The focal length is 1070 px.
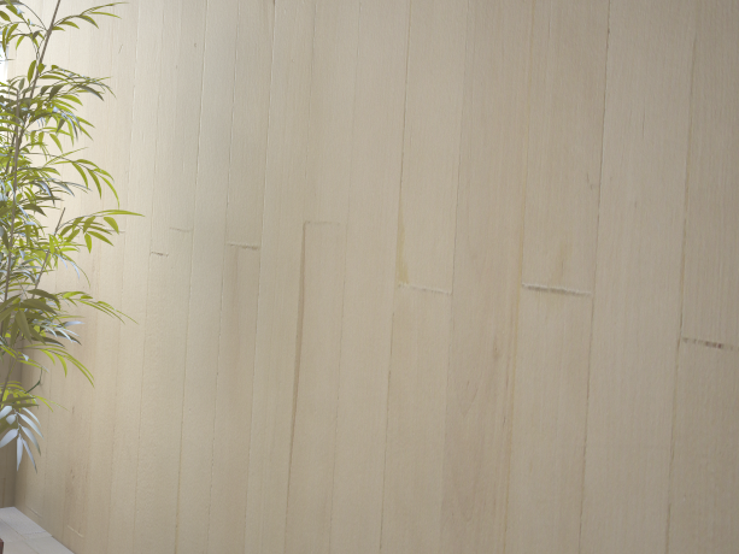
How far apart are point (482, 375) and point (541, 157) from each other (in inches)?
17.4

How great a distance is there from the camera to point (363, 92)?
7.85 ft

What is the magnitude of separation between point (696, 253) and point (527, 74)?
0.50m

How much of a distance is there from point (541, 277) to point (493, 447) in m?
0.35

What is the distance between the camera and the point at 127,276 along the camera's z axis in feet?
11.0

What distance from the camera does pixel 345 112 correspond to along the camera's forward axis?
2447mm

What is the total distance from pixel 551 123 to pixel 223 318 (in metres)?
1.25

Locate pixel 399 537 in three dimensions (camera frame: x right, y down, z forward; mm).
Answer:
(63, 546, 2290)

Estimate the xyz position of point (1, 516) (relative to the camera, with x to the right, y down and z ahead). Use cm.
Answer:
(-134, 87, 398)

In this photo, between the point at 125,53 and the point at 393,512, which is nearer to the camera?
the point at 393,512

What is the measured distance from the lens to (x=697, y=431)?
5.59ft

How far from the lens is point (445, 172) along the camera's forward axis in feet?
7.13

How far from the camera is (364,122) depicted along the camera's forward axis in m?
2.39

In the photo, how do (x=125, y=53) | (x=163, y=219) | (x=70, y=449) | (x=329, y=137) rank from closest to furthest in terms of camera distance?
(x=329, y=137), (x=163, y=219), (x=125, y=53), (x=70, y=449)

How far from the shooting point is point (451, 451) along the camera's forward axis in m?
2.16

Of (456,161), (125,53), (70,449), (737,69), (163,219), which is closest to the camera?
(737,69)

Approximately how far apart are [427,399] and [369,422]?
0.68ft

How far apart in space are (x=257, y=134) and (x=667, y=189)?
129cm

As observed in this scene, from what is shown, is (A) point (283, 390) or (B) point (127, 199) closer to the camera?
(A) point (283, 390)

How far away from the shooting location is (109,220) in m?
3.09

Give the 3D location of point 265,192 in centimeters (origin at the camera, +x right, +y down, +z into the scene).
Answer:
(-26, -22, 272)

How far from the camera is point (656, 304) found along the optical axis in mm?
1763

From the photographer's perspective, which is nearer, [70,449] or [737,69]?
[737,69]
